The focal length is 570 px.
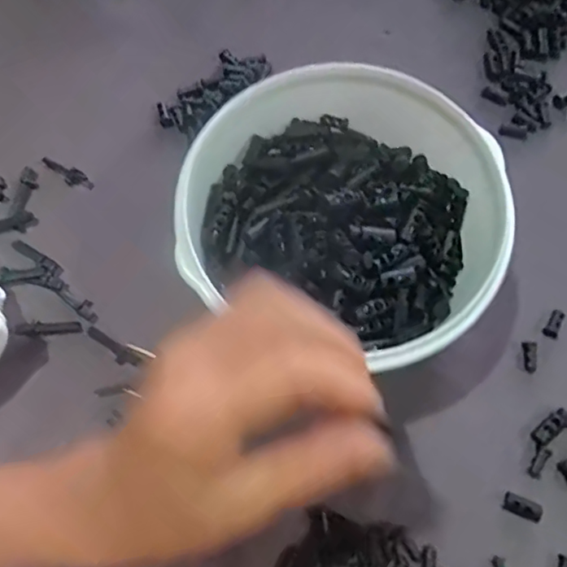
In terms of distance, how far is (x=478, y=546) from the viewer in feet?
0.971

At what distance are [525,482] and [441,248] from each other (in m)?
0.134

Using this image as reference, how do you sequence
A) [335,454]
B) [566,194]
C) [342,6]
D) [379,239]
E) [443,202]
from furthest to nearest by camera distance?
[342,6]
[566,194]
[443,202]
[379,239]
[335,454]

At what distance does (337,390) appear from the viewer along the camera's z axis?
0.192m

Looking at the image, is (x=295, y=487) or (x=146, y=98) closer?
(x=295, y=487)

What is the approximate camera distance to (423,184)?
31.0 cm

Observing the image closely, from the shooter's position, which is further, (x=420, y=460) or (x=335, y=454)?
(x=420, y=460)

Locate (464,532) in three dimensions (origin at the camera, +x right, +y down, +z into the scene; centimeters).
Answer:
(9.6, 13.1, 30.0)

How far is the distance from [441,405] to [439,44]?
25.2 centimetres

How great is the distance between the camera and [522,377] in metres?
0.325

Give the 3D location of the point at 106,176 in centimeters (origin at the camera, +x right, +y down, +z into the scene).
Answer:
(-11.6, -6.9, 37.1)

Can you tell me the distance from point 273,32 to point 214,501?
331 mm

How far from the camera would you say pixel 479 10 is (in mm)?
407

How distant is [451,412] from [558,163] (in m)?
0.177

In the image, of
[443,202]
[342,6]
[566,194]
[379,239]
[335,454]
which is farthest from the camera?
[342,6]

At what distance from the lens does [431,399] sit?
12.72 inches

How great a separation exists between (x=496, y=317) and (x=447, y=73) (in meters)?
0.175

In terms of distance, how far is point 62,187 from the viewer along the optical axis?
367 mm

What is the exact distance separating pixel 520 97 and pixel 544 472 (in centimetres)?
23.6

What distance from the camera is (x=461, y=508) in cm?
30.5

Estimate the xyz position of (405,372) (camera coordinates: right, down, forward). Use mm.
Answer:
(70, 51, 327)

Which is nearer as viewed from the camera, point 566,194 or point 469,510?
point 469,510

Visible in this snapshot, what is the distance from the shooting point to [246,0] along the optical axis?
415 millimetres
